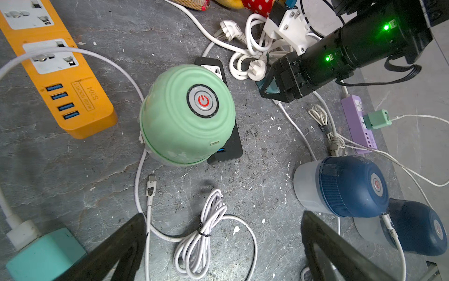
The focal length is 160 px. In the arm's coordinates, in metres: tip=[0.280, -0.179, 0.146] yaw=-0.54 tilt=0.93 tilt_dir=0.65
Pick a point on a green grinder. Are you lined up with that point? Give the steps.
Green grinder: at (187, 116)
Where the gripper would land if lowered straight down: (179, 210)
Gap right in the picture ≈ -0.023 m (measured in the arm's xy plane; from this camera angle, the point appears right of the landing spot)
Gap up in the picture ≈ 0.070 m
Picture right, in the arm's axes = (cos(yaw), sin(yaw)) = (cos(-0.54), sin(-0.54)) = (0.858, -0.514)
Picture up, in the arm's axes = (-sin(yaw), cos(yaw)) = (0.514, 0.858)
Move = gap right · picture right + gap up · picture up = -0.023 · (0.858, -0.514) + 0.070 · (0.514, 0.858) = (0.016, 0.072) m
Target = tip + move = (0.280, -0.179) + (0.016, 0.072) = (0.296, -0.107) m
Length of the move = √(0.016² + 0.072²) = 0.074 m
Lined up (within 0.02 m)? 0.074 ≥ 0.02, so no
